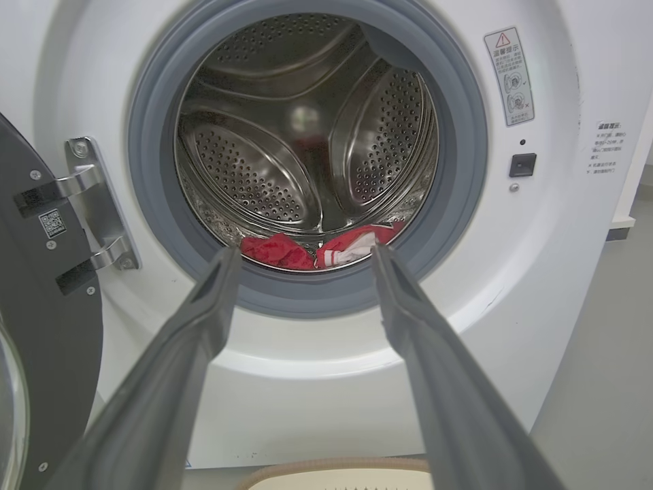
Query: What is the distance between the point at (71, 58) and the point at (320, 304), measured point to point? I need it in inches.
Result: About 13 inches
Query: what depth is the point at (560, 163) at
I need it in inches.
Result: About 12 inches
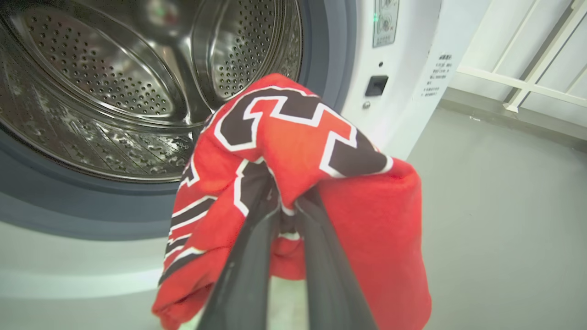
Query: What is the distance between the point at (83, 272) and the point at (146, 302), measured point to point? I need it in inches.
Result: About 4 inches
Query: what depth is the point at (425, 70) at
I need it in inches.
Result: About 9 inches
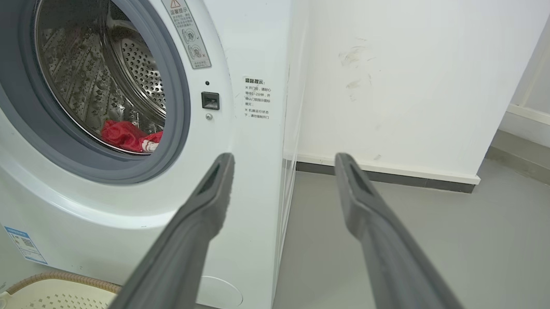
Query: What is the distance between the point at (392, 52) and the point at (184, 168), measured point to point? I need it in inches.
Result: About 28 inches
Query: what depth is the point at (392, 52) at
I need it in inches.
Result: About 30 inches
